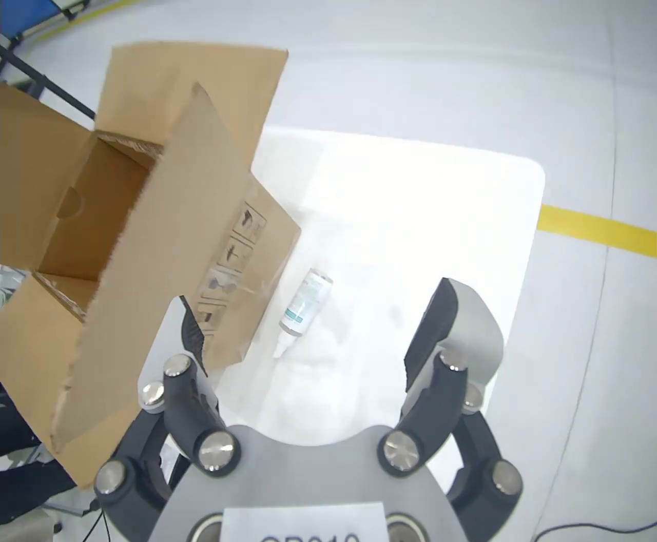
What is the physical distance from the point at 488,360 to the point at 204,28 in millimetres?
2496

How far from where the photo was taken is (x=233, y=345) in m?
0.348

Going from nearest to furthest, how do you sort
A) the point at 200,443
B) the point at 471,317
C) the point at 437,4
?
the point at 200,443 < the point at 471,317 < the point at 437,4

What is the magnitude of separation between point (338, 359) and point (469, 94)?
134.3 cm

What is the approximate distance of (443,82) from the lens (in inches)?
44.14

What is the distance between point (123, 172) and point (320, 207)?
325mm

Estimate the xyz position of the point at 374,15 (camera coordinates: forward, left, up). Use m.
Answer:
(1.296, -0.283, 1.420)

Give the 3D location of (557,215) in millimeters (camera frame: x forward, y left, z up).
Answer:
(908, -902, 201)

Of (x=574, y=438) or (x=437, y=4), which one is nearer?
(x=574, y=438)

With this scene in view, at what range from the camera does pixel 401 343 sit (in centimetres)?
33.5

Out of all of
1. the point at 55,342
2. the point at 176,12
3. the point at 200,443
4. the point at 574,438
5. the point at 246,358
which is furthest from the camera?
the point at 176,12

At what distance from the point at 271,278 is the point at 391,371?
0.214m

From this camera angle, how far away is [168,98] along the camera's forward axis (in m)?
0.281

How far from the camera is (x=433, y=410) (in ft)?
0.216

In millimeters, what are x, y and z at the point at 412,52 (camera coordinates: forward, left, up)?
(1194, -450, 1095)

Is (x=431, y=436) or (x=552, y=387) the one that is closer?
(x=431, y=436)

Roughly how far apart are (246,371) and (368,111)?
4.162 ft

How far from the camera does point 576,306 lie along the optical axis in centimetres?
84.1

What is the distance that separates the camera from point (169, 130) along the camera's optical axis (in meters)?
0.282

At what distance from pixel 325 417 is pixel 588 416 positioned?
104.5 centimetres

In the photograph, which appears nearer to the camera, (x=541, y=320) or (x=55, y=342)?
(x=55, y=342)

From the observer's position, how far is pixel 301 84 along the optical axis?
4.324 feet

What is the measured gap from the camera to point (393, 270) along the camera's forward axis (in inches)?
13.88
